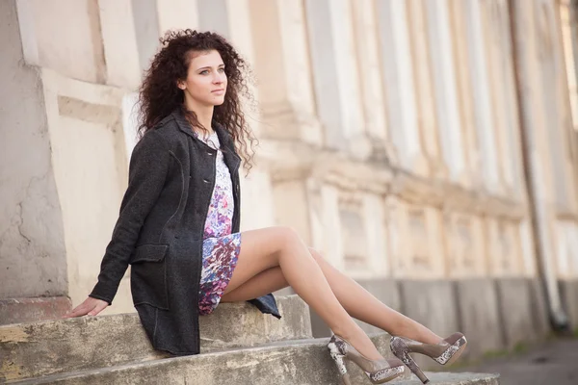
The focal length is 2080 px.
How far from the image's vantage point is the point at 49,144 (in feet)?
32.0

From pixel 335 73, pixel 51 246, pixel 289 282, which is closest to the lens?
pixel 289 282

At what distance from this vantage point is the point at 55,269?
31.9ft

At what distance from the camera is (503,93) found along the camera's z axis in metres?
28.1

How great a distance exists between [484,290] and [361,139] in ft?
20.5

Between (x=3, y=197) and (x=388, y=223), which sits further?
(x=388, y=223)

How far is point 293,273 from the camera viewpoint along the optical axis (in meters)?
8.13

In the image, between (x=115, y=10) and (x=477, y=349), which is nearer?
(x=115, y=10)

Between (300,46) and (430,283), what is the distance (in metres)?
4.35

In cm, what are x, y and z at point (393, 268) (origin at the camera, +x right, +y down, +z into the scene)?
(89, 64, 1770)

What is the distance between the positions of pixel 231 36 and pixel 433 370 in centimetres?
501

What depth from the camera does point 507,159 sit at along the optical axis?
27796 millimetres

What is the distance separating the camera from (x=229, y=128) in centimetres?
915

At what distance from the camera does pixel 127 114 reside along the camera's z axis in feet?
36.7

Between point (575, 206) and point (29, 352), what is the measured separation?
25.9m

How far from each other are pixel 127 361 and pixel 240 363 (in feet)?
1.41

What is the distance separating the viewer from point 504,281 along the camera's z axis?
24.8 m

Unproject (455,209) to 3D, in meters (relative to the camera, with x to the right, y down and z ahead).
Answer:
(1.81, 0.18, 22.65)

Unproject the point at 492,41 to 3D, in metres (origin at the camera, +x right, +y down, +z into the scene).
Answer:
(2.70, -2.00, 27.60)

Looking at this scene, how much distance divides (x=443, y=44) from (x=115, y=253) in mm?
16429

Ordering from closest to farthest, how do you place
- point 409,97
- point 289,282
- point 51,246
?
point 289,282, point 51,246, point 409,97

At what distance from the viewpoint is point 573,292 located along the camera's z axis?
29998mm

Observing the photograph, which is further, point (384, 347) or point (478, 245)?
point (478, 245)
